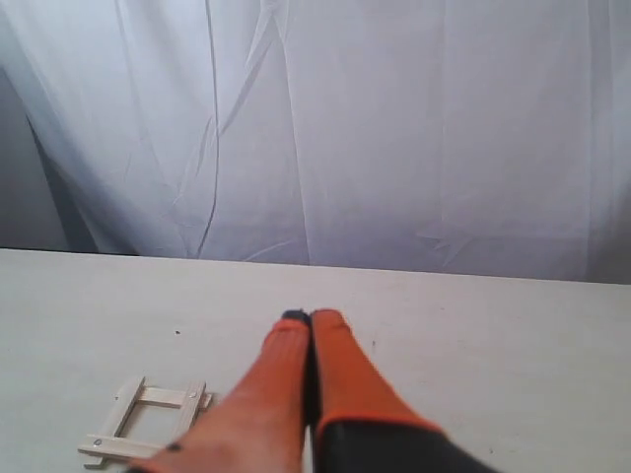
### What's the range from the camera to the surface at <148, 111>, in inches?
35.3

### Is distance camera to the surface at <60, 160> smaller than 60 in?
yes

### Taking 6.3 in as the threshold, is the surface at <305, 365> beyond it from the camera?
no

### Please tell me the depth of the surface at <360, 94> as seen from the camera. (Unit: inches)
30.4

### How far does the surface at <579, 280> lie from the point of view of this shot, in inches?
31.8

### What's the depth of the surface at <471, 123> in this frame, in inches?
29.4

### i need the depth for the surface at <120, 232>
(Unit: inches)
41.8

